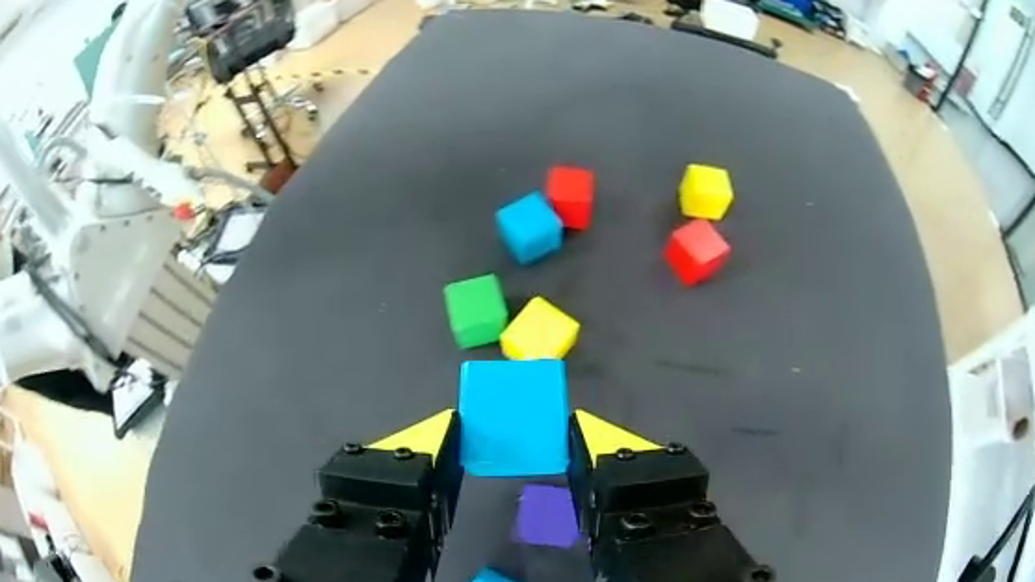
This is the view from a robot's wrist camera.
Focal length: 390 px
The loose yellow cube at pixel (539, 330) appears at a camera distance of 21 centimetres.
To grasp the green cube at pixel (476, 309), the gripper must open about 3 centimetres.
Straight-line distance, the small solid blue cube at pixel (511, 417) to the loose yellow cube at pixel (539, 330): 11 centimetres.
